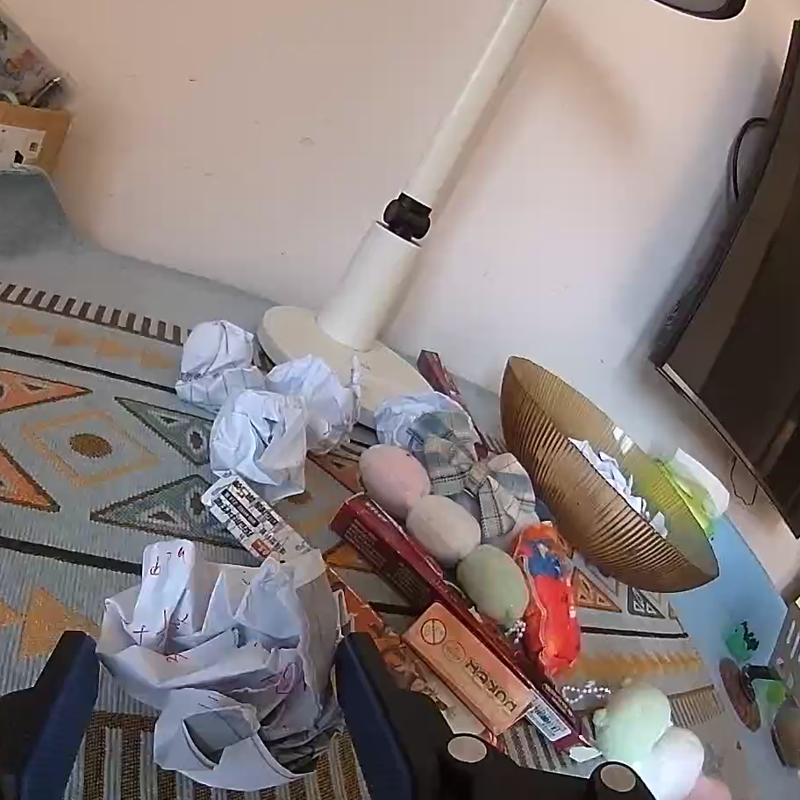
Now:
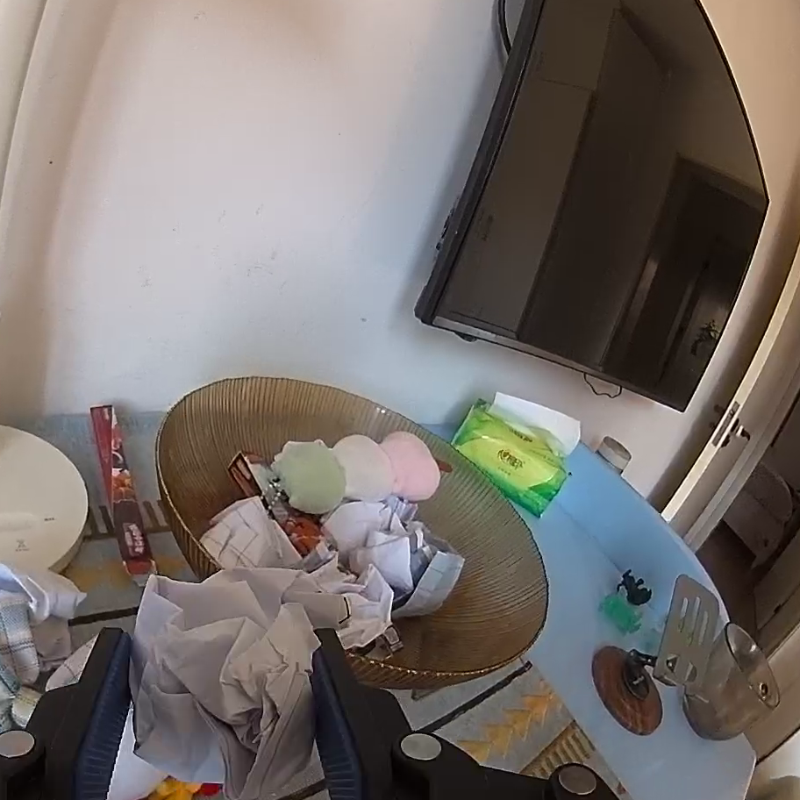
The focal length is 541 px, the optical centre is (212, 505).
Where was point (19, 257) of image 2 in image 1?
hidden
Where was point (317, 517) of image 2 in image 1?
hidden
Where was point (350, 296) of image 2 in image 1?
[600, 338]
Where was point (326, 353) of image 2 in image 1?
[573, 376]
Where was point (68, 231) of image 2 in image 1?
[452, 214]
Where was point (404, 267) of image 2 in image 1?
[638, 330]
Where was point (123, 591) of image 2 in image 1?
hidden
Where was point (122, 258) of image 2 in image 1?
[477, 249]
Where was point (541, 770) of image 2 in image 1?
[696, 700]
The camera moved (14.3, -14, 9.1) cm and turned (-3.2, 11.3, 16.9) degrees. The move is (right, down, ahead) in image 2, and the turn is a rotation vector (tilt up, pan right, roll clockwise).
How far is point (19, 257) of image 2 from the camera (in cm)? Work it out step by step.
Same point in image 1: hidden, so can't triangulate
Depth by eye ≈ 31.4 cm
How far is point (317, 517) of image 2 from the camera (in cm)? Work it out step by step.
Same point in image 1: hidden, so can't triangulate
Depth by eye ≈ 35.1 cm
